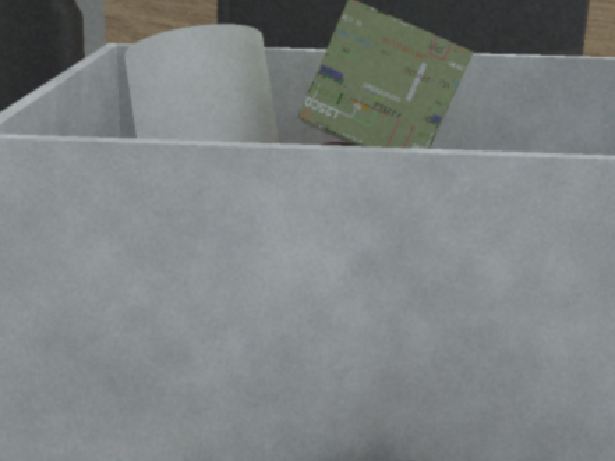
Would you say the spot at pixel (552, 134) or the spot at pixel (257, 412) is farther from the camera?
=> the spot at pixel (552, 134)
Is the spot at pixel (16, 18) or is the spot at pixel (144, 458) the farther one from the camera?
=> the spot at pixel (16, 18)
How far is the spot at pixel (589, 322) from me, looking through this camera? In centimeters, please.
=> 46.9 cm
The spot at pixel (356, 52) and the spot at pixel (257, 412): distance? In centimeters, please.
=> 18.1 cm
